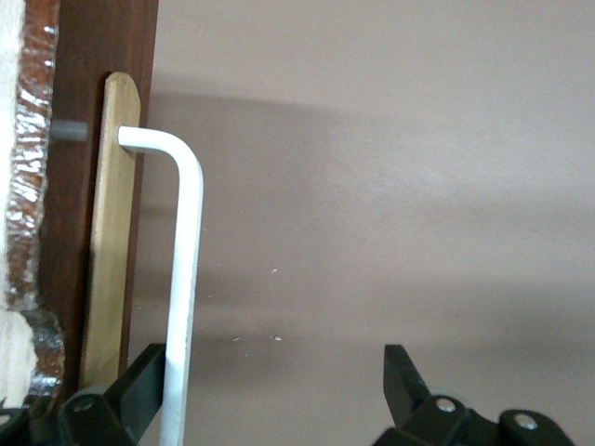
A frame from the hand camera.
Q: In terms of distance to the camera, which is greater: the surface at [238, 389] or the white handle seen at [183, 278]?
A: The surface at [238, 389]
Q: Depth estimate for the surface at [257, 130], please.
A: 28.8cm
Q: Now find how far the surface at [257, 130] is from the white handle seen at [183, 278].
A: 18.3cm
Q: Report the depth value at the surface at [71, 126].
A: 11.3cm
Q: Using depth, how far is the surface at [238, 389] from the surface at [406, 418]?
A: 20.3cm
